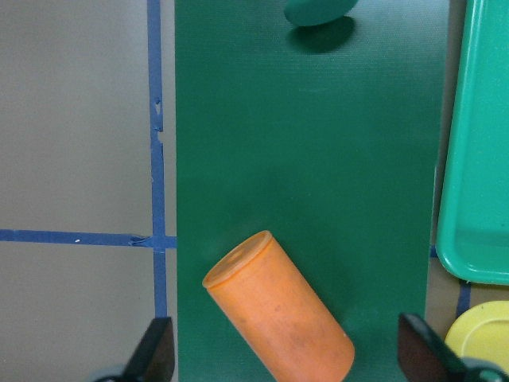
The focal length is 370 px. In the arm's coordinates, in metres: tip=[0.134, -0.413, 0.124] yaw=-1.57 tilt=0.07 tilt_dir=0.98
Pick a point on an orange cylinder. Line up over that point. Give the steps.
Orange cylinder: pixel (257, 286)
Where the gripper would land: (283, 305)
Gap right in the picture ≈ -0.012 m
Gap up in the picture ≈ 0.011 m
Picture right, in the arm's axes = (cos(yaw), sin(yaw)) = (cos(-1.57), sin(-1.57)) = (0.001, -1.000)
Picture up, in the arm's axes = (-sin(yaw), cos(yaw)) = (1.000, 0.001)
Move = gap right × picture right + gap up × picture up = -0.012 × (0.001, -1.000) + 0.011 × (1.000, 0.001) = (0.011, 0.012) m
New position = tip + move = (0.134, -0.413) + (0.011, 0.012) = (0.145, -0.401) m
Length of the move = √(0.011² + 0.012²) = 0.016 m
Lined up already (within 0.02 m)? 0.016 < 0.02, so yes
